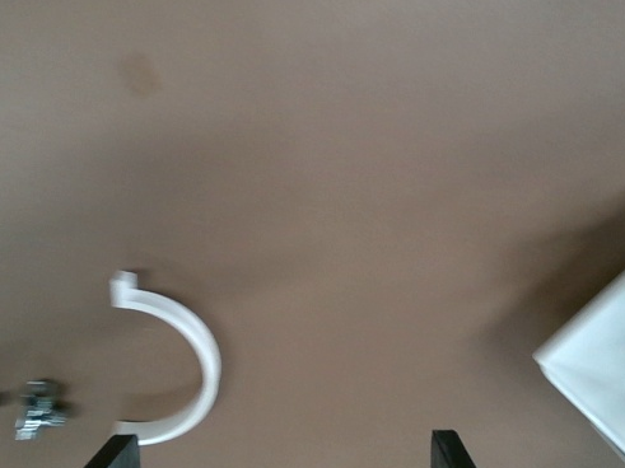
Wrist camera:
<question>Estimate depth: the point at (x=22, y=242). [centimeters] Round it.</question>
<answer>It's roughly 42 centimetres from the lens.</answer>
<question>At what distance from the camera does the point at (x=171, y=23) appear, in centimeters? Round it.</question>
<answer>Depth: 37 centimetres.</answer>
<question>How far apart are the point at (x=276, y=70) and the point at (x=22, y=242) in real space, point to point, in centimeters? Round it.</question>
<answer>The distance is about 26 centimetres.</answer>
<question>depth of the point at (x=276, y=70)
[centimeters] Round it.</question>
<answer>That's 39 centimetres.</answer>
